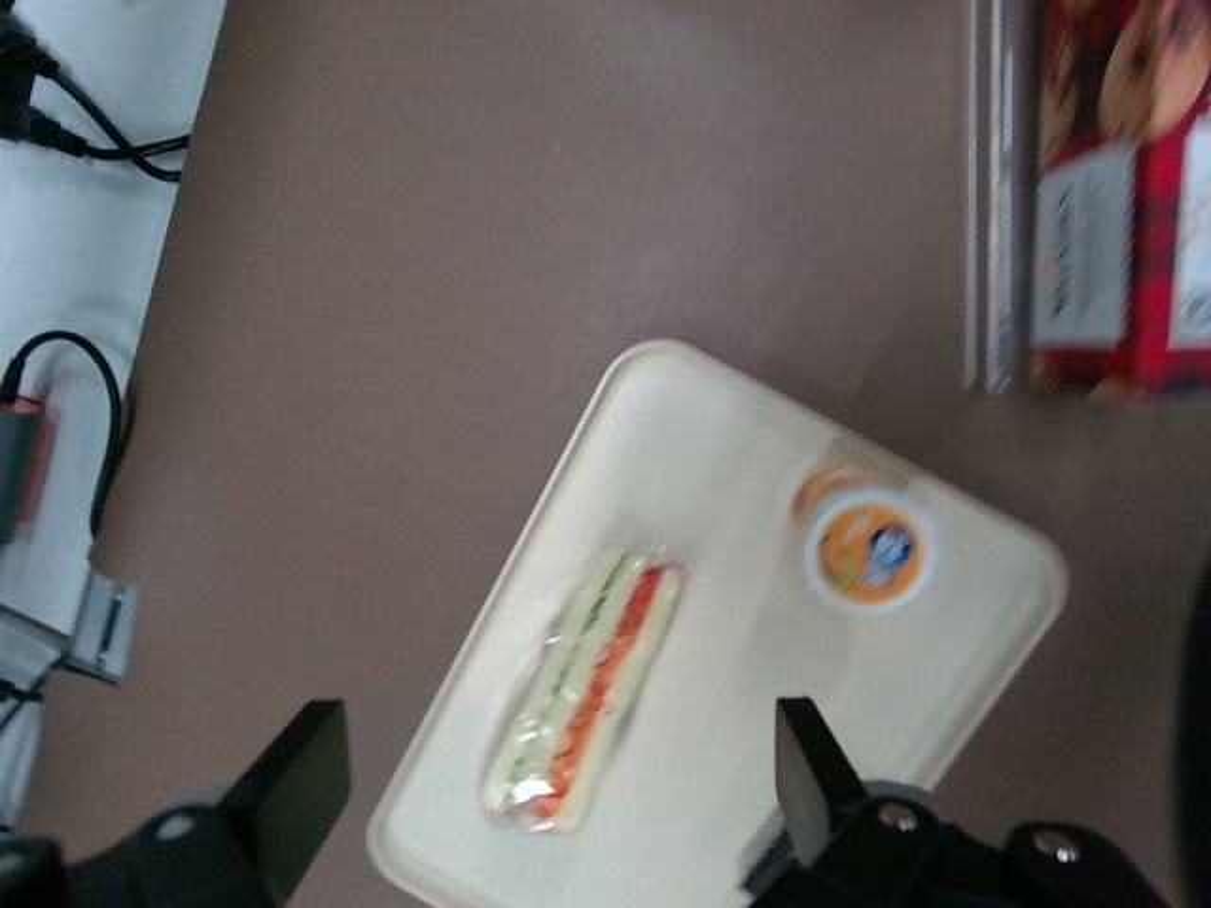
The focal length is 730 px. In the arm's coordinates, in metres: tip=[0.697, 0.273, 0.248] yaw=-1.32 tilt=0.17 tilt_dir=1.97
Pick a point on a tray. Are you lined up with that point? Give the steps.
Tray: at (687, 458)
Where the gripper would land: (677, 481)
Offset right in the picture ≈ 0.005 m
Offset up in the picture ≈ 0.013 m
Picture right, in the arm's axes = (cos(yaw), sin(yaw)) = (cos(-1.32), sin(-1.32)) = (0.248, -0.969)
Picture up, in the arm's axes = (-sin(yaw), cos(yaw)) = (0.969, 0.248)
Move = offset right · picture right + offset up · picture up = 0.005 · (0.248, -0.969) + 0.013 · (0.969, 0.248) = (0.014, -0.002) m
Goal = tip + move = (0.697, 0.273) + (0.014, -0.002) = (0.711, 0.271) m
Length of the move = √(0.014² + (-0.002)²) = 0.014 m
Lined up (within 0.02 m)? 0.014 < 0.02, so yes
